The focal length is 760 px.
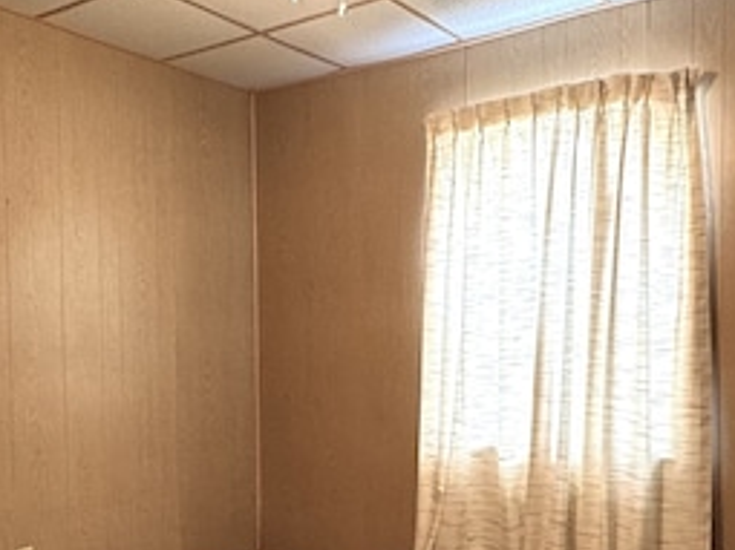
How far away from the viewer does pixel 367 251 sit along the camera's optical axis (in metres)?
3.52

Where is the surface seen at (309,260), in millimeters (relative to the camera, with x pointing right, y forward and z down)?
(-278, 3696, -55)

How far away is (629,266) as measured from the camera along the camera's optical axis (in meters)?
2.77

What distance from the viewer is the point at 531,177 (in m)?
3.03

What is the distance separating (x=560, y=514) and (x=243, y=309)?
1.85 metres

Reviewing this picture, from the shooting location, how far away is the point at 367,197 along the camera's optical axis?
3540 millimetres

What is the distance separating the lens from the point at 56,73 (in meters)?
3.08

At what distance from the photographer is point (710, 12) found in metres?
2.77

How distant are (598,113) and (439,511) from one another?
1686mm

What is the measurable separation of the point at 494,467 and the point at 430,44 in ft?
5.84

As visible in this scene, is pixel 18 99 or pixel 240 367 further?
pixel 240 367

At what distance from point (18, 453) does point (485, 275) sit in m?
1.95

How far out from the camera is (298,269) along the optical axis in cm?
373

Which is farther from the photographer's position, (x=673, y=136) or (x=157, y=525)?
(x=157, y=525)

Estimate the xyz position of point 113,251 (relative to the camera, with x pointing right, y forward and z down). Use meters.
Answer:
(-1.07, 3.24, -0.08)

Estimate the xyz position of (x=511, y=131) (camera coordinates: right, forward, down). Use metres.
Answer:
(0.57, 3.10, -0.55)

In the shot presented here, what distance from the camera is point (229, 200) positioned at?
380 cm

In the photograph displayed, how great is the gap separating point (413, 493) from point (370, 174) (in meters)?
1.46

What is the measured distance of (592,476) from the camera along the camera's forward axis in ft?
9.04

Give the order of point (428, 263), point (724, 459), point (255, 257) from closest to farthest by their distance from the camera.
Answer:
1. point (724, 459)
2. point (428, 263)
3. point (255, 257)

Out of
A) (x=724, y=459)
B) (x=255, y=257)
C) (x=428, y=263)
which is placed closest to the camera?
(x=724, y=459)

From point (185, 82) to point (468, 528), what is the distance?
237 centimetres
